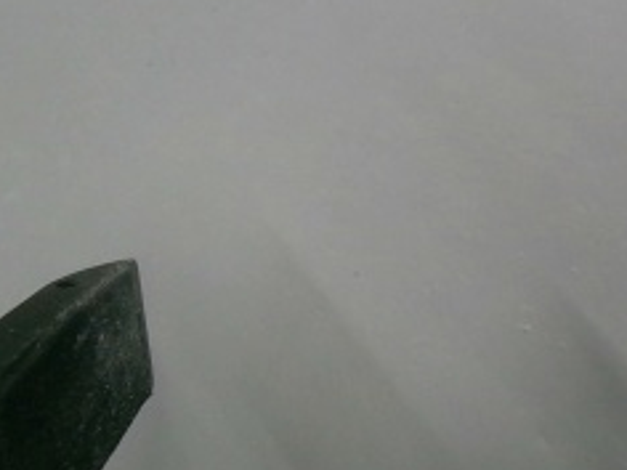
Would you say the spot at pixel [447, 327] is behind the spot at pixel [59, 211], depth-wise, from the camera's view?
no
Give me the range from the camera to the spot at pixel [123, 136].
14.9 cm.
Estimate the distance from the camera to the spot at pixel [17, 78].
About 16.2 cm from the camera.
please estimate depth for the spot at pixel [514, 301]
It's 11.7 cm away.
What's the distance from my viewpoint to the spot at pixel [431, 272]?
Its depth is about 12.2 cm.
Please report the distance between the lens and the spot at pixel [474, 407].
It's 10.9 cm away.
